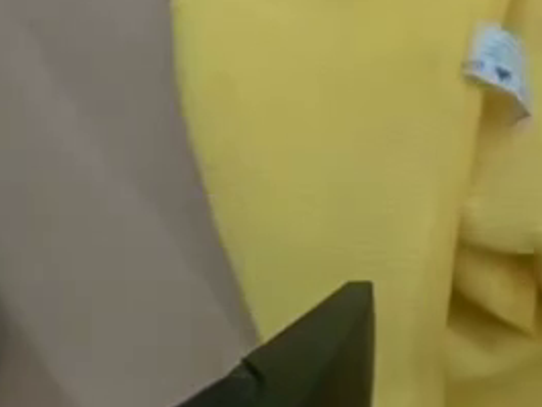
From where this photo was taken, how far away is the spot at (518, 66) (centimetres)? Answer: 17.0 cm.
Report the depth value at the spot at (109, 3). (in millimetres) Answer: 214 mm.
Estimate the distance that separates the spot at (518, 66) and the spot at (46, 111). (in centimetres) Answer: 13.6 cm.
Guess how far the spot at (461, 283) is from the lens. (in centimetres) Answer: 15.3 cm.
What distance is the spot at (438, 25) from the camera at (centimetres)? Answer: 17.3 cm.
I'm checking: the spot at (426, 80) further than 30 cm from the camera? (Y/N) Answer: N.
